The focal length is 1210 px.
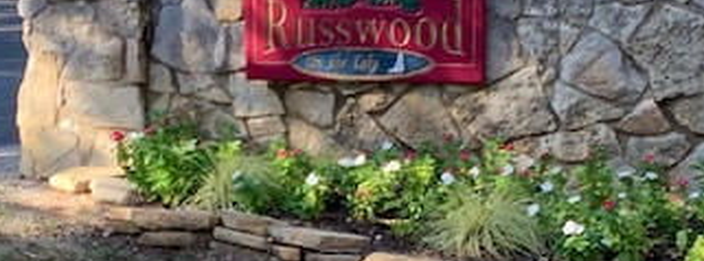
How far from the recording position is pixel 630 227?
4921 mm

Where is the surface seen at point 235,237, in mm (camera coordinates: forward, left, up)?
(5364, 518, -480)

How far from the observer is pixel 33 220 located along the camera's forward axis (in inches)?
222

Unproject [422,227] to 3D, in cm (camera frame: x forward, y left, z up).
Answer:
(527, -30, -42)

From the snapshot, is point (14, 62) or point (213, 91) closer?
point (213, 91)

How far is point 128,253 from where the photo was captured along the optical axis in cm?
535

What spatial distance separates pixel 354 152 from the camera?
632 cm

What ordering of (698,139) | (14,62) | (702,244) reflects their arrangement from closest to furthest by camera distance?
(702,244) → (698,139) → (14,62)

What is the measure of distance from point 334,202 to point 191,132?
3.40 feet

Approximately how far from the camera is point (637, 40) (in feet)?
19.5

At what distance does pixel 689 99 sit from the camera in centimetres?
596

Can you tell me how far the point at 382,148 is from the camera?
6.08 metres

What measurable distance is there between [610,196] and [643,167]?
19.7 inches

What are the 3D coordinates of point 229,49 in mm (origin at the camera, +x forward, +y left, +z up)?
(6391, 652, 432)

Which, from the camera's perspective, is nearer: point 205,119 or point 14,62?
point 205,119

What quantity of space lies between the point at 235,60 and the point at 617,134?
1973 mm

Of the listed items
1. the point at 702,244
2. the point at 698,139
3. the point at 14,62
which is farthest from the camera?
the point at 14,62

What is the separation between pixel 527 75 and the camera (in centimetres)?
608

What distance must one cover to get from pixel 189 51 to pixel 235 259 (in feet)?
5.01

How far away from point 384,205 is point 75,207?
1.60 meters

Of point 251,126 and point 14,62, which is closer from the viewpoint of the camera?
point 251,126

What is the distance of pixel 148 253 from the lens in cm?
540

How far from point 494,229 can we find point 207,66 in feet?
6.71
